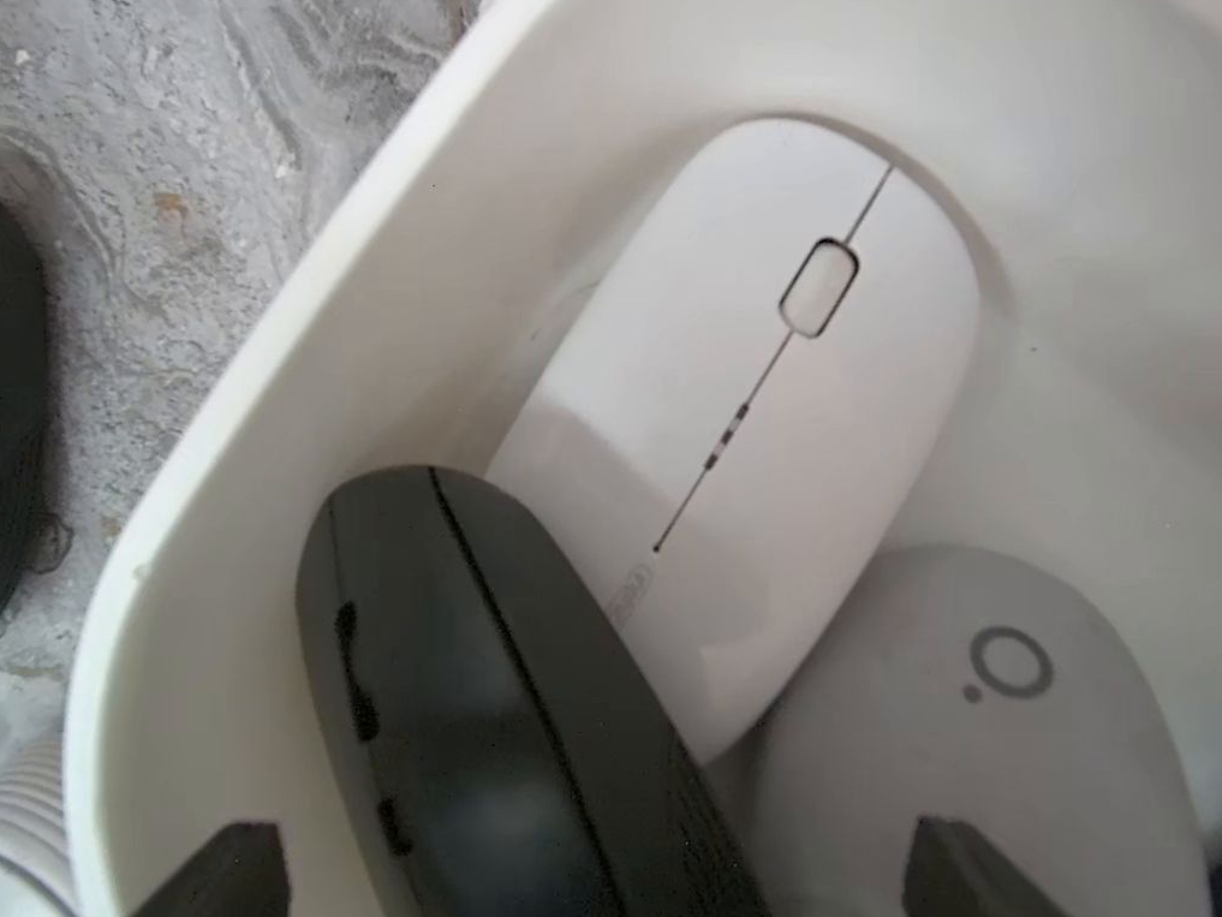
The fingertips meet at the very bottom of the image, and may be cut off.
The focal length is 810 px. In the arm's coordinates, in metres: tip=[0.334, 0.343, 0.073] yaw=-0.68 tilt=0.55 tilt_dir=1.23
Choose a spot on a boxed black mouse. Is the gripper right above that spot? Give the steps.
Boxed black mouse: pixel (531, 793)
Spot straight below the gripper: (607, 864)
Offset right in the picture ≈ -0.008 m
Offset up in the picture ≈ 0.009 m
Picture right, in the arm's axes = (cos(yaw), sin(yaw)) = (cos(-0.68), sin(-0.68)) = (0.778, -0.629)
Picture up, in the arm's axes = (-sin(yaw), cos(yaw)) = (0.629, 0.778)
Move = offset right · picture right + offset up · picture up = -0.008 · (0.778, -0.629) + 0.009 · (0.629, 0.778) = (-0.001, 0.012) m
New position = tip + move = (0.334, 0.343) + (-0.001, 0.012) = (0.333, 0.355) m
Distance to move = √((-0.001)² + 0.012²) = 0.012 m
Lined up (within 0.02 m)? 0.012 < 0.02, so yes
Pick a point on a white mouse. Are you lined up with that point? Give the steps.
White mouse: pixel (769, 392)
Spot straight below the gripper: (607, 864)
Offset right in the picture ≈ 0.019 m
Offset up in the picture ≈ 0.054 m
Picture right, in the arm's axes = (cos(yaw), sin(yaw)) = (cos(-0.68), sin(-0.68)) = (0.778, -0.629)
Picture up, in the arm's axes = (-sin(yaw), cos(yaw)) = (0.629, 0.778)
Move = offset right · picture right + offset up · picture up = 0.019 · (0.778, -0.629) + 0.054 · (0.629, 0.778) = (0.049, 0.030) m
New position = tip + move = (0.334, 0.343) + (0.049, 0.030) = (0.383, 0.373) m
Distance to move = √(0.049² + 0.030²) = 0.057 m
Lined up (within 0.02 m)? 0.057 ≥ 0.02, so no
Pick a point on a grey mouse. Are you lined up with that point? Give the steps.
Grey mouse: pixel (994, 694)
Spot straight below the gripper: (607, 864)
Offset right in the picture ≈ 0.051 m
Offset up in the picture ≈ 0.014 m
Picture right, in the arm's axes = (cos(yaw), sin(yaw)) = (cos(-0.68), sin(-0.68)) = (0.778, -0.629)
Picture up, in the arm's axes = (-sin(yaw), cos(yaw)) = (0.629, 0.778)
Move = offset right · picture right + offset up · picture up = 0.051 · (0.778, -0.629) + 0.014 · (0.629, 0.778) = (0.048, -0.021) m
New position = tip + move = (0.334, 0.343) + (0.048, -0.021) = (0.382, 0.322) m
Distance to move = √(0.048² + (-0.021)²) = 0.052 m
Lined up (within 0.02 m)? 0.052 ≥ 0.02, so no
